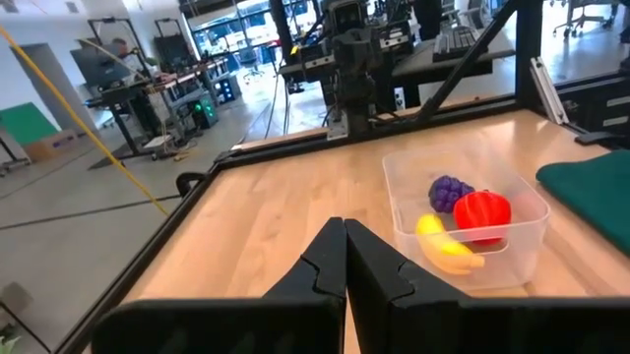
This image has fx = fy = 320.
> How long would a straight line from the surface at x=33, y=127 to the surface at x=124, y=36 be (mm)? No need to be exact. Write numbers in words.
two thousand three hundred twenty-six millimetres
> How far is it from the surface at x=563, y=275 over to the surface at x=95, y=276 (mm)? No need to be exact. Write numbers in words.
two thousand four hundred ninety-four millimetres
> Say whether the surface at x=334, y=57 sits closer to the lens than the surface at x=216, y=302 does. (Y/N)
N
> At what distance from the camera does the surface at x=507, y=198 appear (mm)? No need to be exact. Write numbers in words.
three hundred sixty-five millimetres
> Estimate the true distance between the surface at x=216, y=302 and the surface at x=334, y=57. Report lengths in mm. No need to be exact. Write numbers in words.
five hundred fifteen millimetres
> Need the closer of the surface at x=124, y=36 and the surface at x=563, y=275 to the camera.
the surface at x=563, y=275
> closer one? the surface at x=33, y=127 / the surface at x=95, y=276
the surface at x=95, y=276
